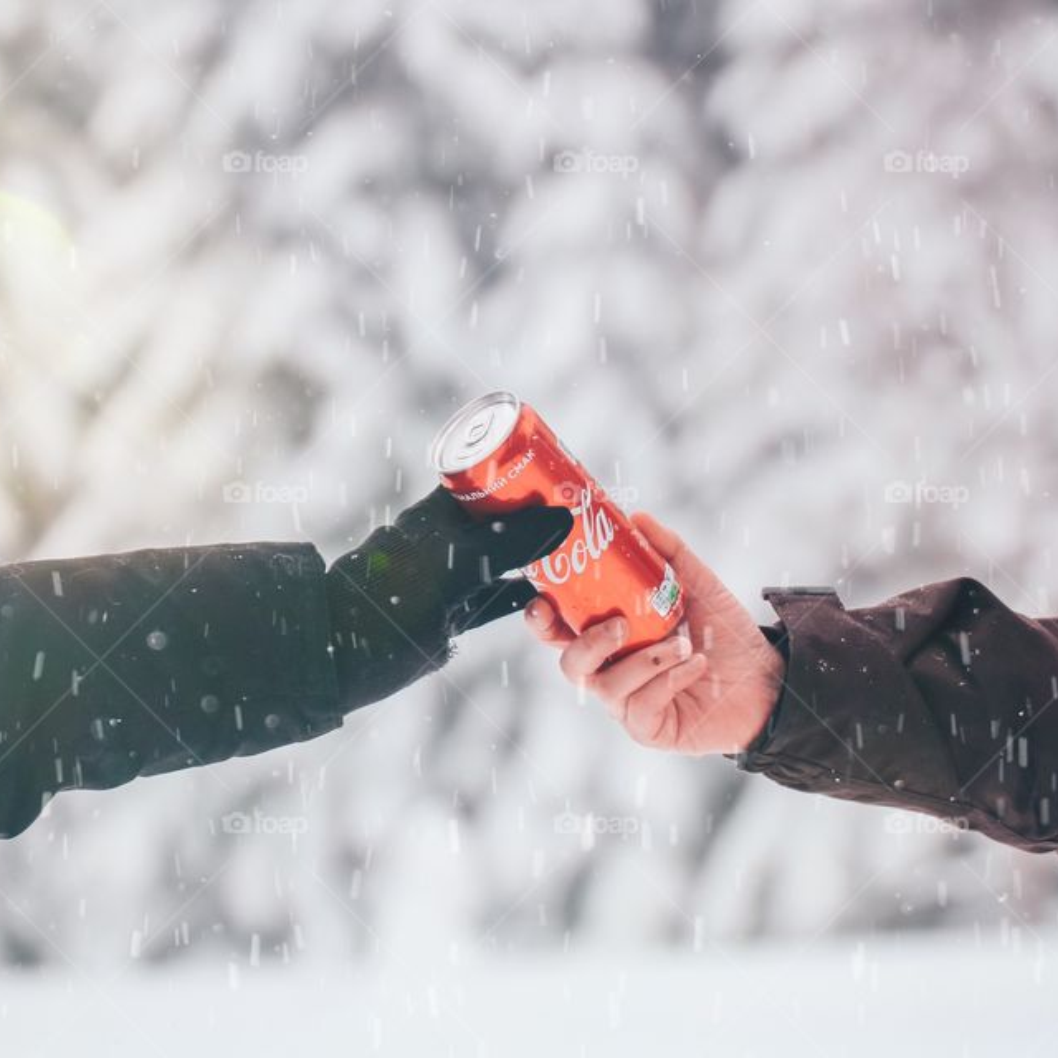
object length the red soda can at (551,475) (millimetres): 142
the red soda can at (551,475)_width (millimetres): 53
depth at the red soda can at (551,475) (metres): 0.655
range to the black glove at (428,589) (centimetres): 62.7
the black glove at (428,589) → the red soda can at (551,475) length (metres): 0.079
